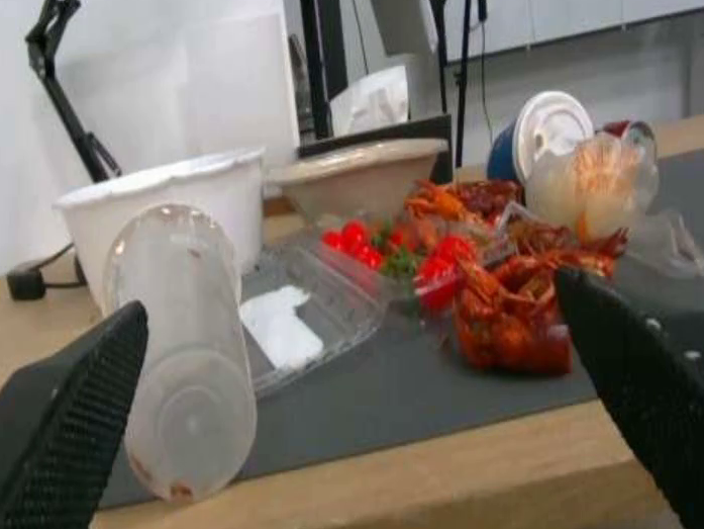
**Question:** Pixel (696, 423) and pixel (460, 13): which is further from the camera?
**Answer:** Pixel (460, 13).

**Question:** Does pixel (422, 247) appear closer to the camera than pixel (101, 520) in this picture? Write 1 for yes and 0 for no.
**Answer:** 0

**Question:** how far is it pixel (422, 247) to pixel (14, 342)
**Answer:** 386mm.

